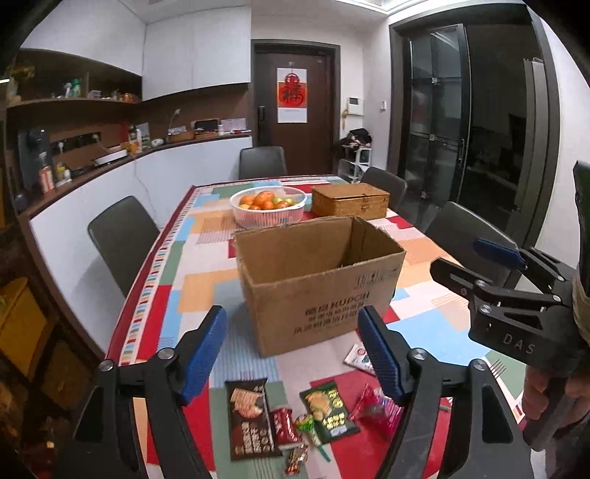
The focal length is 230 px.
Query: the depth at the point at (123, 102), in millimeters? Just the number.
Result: 1216
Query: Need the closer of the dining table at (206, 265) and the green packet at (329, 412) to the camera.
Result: green packet
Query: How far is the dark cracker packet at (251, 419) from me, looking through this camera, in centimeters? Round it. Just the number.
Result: 23
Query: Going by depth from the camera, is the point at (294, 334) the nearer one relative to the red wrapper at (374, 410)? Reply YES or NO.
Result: NO
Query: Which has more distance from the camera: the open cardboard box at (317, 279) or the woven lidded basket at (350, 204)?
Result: woven lidded basket
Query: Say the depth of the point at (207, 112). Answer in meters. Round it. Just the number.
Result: 1.85
